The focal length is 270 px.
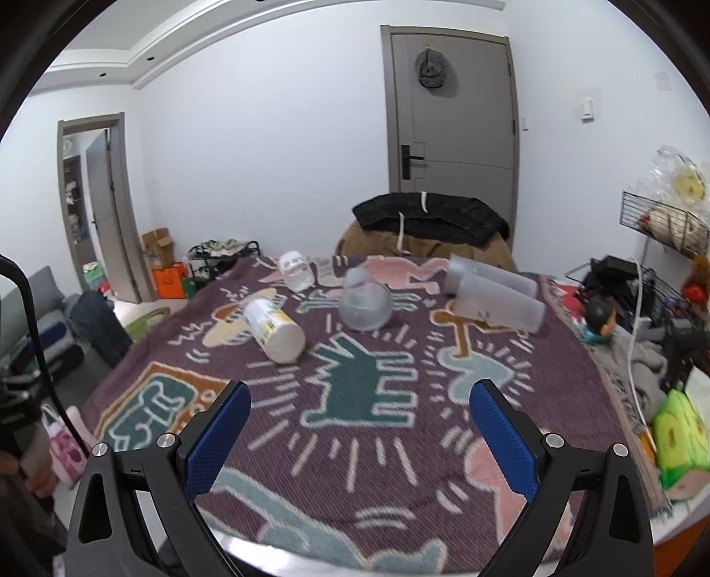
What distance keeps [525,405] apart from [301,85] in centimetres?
204.5

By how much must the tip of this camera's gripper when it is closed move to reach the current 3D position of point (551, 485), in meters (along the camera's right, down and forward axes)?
(0.047, 0.008, -0.085)

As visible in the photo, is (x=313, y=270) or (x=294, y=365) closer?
(x=294, y=365)

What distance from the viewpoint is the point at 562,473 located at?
1.81 inches

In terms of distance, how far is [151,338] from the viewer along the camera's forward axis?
15.28 inches

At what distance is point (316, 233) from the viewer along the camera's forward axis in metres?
1.909

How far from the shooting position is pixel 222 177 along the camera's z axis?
178.0 cm

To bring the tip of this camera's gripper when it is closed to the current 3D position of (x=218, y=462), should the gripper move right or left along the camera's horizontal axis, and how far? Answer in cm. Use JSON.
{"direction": "left", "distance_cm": 4.9}

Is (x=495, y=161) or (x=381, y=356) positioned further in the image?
(x=495, y=161)

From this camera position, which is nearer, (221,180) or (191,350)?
(191,350)

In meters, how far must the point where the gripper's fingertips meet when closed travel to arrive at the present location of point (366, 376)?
0.225

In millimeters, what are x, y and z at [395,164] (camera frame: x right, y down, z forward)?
(234, -901, 1587)

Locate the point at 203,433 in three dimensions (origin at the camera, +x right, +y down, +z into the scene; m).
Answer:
(-0.050, 0.041, 0.070)

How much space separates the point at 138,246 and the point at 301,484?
2926 millimetres

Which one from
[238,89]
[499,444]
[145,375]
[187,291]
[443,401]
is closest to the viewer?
[499,444]

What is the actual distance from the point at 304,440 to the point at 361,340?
0.622 ft

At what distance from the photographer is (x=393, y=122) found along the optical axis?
1.445 metres

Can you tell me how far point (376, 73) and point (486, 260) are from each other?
1523mm

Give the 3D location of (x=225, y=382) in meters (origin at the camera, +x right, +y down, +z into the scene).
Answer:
(-0.187, 0.108, 0.338)

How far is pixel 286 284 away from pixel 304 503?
18.12 inches

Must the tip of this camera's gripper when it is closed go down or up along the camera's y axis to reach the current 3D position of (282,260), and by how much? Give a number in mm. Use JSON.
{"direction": "up", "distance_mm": 137}

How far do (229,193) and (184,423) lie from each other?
2036 millimetres

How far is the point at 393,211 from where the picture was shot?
0.812m

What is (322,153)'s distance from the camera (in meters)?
1.621

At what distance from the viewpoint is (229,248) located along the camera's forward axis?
186.1 cm

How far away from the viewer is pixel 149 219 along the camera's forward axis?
80.58 inches

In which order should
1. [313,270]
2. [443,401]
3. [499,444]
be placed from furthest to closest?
[313,270] → [443,401] → [499,444]
